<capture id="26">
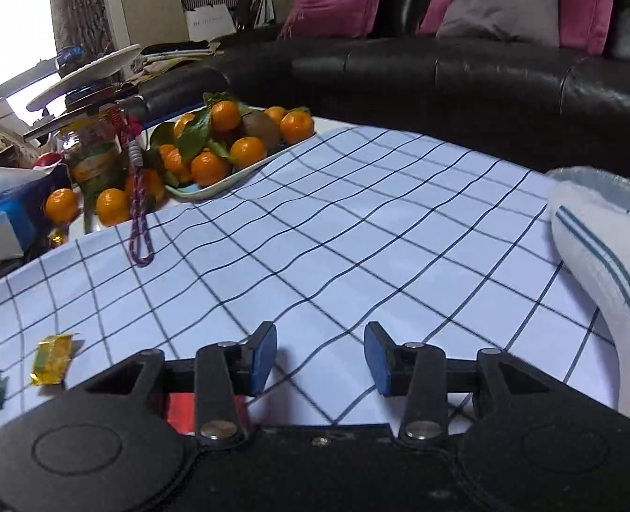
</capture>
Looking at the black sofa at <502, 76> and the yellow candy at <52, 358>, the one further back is the black sofa.
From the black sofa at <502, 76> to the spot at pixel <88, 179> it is 0.638 meters.
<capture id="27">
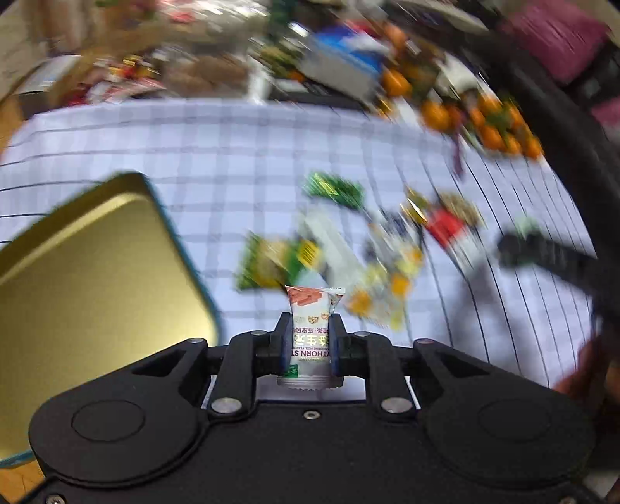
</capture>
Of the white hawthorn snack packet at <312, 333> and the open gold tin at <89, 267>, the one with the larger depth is the open gold tin.
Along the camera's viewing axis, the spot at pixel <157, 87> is 0.297 meters out.
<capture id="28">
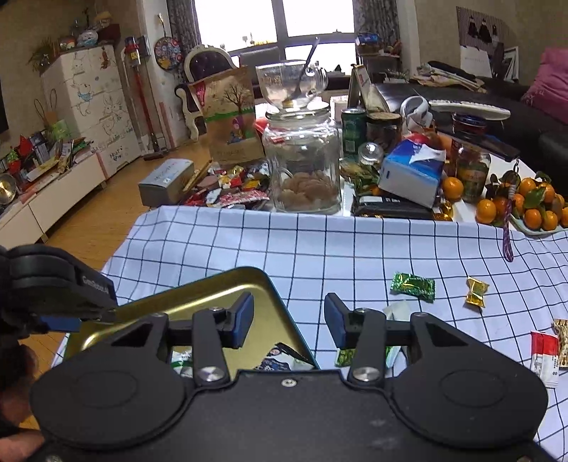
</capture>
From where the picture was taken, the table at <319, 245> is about 0.361 meters away.
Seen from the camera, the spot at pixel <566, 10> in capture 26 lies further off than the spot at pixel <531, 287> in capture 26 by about 0.386 meters.
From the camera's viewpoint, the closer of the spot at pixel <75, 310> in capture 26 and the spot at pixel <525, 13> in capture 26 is the spot at pixel <75, 310> in capture 26.
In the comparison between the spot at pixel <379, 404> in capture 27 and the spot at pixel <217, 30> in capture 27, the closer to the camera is the spot at pixel <379, 404> in capture 27.
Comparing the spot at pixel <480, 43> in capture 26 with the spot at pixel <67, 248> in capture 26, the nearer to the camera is the spot at pixel <67, 248> in capture 26.
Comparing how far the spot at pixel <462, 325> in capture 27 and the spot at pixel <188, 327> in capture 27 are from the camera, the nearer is the spot at pixel <188, 327> in capture 27.
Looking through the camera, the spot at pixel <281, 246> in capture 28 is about 0.367 meters away.
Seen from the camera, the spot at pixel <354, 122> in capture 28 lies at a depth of 0.511 meters.
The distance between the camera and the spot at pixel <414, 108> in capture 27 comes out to 0.396 meters.
